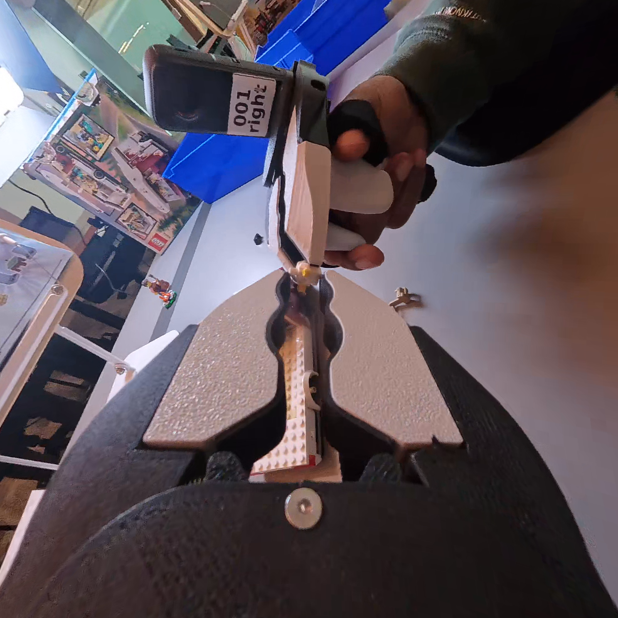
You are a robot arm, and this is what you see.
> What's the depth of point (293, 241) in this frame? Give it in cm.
14 cm.
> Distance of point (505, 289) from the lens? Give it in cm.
21 cm.
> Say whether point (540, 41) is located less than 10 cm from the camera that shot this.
No.
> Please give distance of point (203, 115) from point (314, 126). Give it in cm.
10 cm.
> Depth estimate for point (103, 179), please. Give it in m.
0.59 m.
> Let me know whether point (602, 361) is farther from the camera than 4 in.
Yes.
